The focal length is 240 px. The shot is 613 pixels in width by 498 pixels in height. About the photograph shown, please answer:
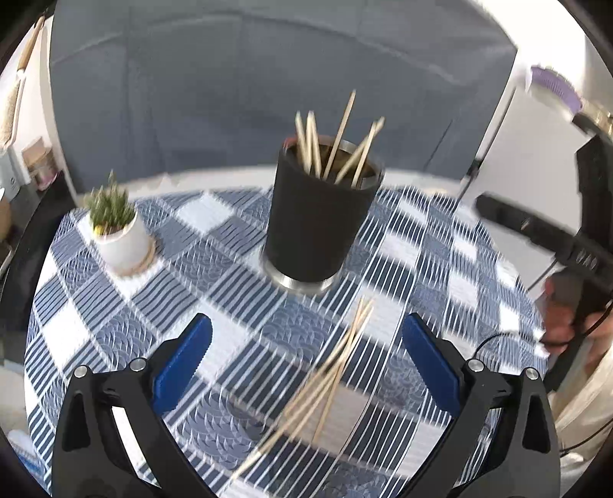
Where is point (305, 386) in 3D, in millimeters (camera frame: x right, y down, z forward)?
(0, 144, 218)

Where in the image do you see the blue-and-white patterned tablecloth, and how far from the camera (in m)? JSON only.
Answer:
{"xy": [114, 306], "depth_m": 0.217}

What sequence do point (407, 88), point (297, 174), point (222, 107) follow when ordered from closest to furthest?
point (297, 174), point (222, 107), point (407, 88)

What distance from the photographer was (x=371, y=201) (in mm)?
223

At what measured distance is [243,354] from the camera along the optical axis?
0.229 metres

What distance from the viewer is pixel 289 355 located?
23.9cm

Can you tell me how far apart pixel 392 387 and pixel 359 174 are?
0.814ft

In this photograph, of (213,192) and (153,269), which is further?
(213,192)

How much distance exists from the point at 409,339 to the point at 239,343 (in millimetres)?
192

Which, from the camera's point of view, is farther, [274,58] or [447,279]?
[447,279]

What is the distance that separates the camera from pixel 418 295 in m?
0.332

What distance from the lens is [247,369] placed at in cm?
21.9

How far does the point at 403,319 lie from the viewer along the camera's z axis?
0.299m

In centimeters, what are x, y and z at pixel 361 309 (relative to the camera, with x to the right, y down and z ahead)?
(7.3, 7.8, 29.8)

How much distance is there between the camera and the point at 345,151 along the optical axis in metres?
0.253

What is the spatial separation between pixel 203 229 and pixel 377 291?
0.891 ft

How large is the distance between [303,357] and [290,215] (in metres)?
0.152

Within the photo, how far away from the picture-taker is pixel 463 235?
18.98 inches

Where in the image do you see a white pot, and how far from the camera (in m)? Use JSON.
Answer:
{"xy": [118, 233], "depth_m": 0.207}
